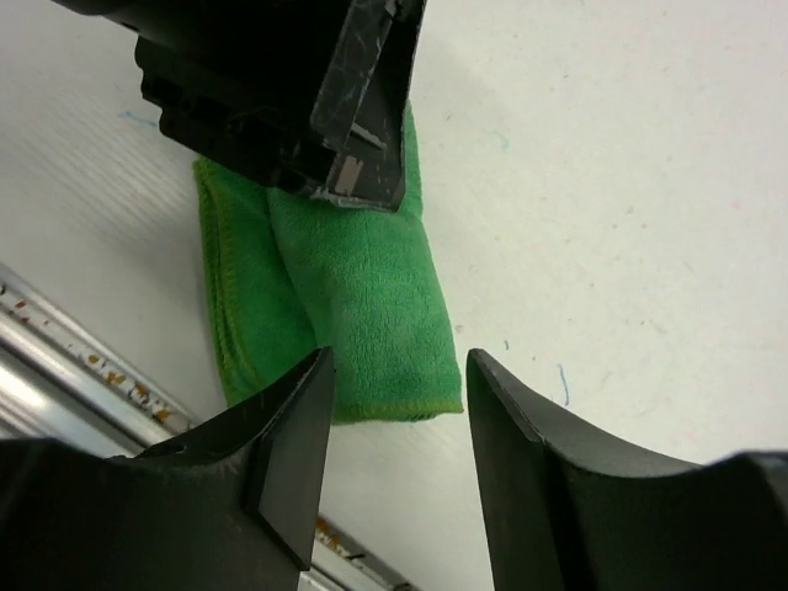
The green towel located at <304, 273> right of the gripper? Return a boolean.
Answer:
false
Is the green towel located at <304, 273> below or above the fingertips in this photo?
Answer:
above
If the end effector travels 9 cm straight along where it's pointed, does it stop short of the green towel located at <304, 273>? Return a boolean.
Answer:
false
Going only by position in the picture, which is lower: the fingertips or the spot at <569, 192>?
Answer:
the fingertips
